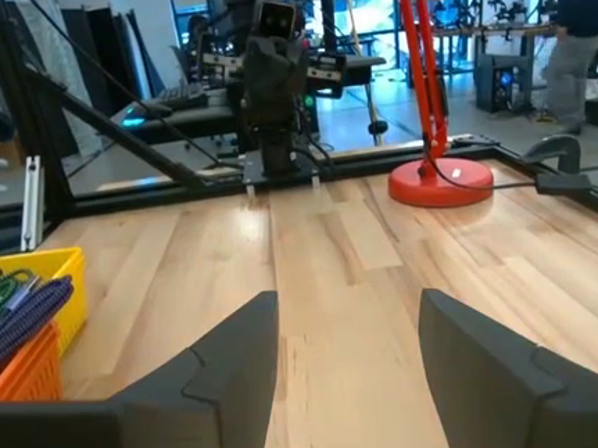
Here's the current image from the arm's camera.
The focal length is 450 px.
If the end effector should aim straight at the orange basket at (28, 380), what in-plane move is needed in centimetres? Roughly is fine. Use signs: + is right and up.

(-19, -13)

Could you estimate how far the yellow bin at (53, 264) is from the fingertips of the gripper in centimetres? Roughly is fine.

40

tcp to the orange basket along the approach axis, how far
Answer in centimetres. Roughly is fine.

14

